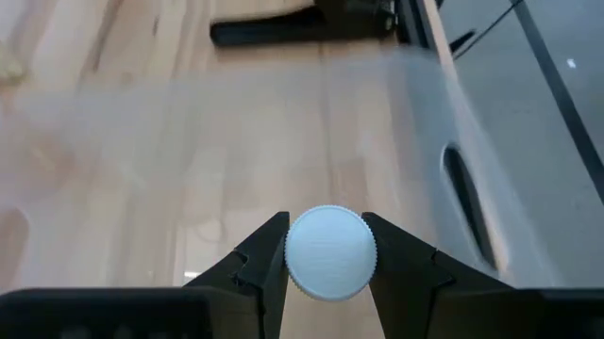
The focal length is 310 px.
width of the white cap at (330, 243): 2.5 centimetres
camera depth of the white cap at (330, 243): 8.3 centimetres
